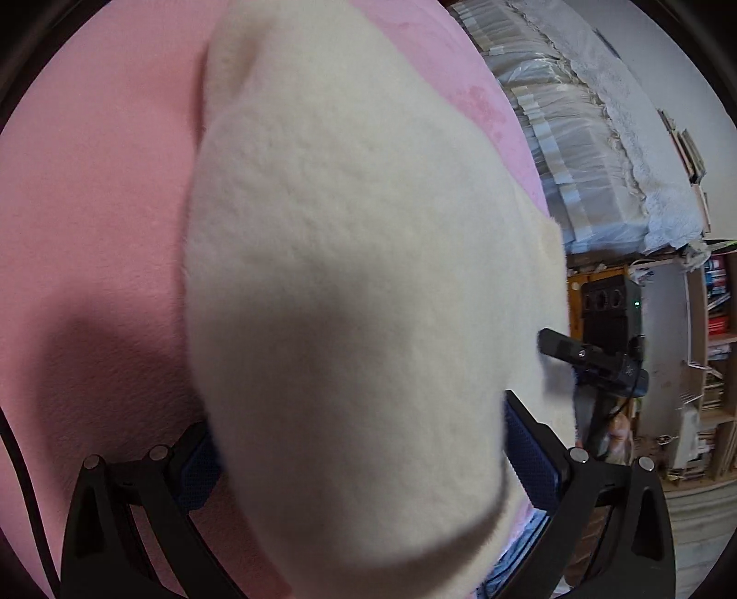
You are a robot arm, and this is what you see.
(1) I'd like the distance from the camera to the spot at pixel <173, 266>. Use cm.
Solution: 8.7
(2) What distance is the spot at pixel <576, 363> from the camera at? Use cm.
Solution: 15.8
(3) The spot at pixel <588, 226> is how far from the spot at pixel <500, 121>? Use cm.
Solution: 62.8
(4) quick q: the spot at pixel <179, 306> under 5 cm from the cam? Return a boolean.
Solution: false
(5) whats closer to the camera the spot at pixel <500, 121> or the spot at pixel <187, 138>
Solution: spot at pixel <187, 138>
(6) How much distance lies between the spot at pixel <179, 306> and the spot at pixel <173, 266>, point to point? Use cm.
Solution: 1.5
(7) i need the depth for the spot at pixel <168, 344>
Use cm.
Solution: 8.6
(8) How far does the camera sit from the spot at pixel <588, 226>? Use cm.
Solution: 71.1
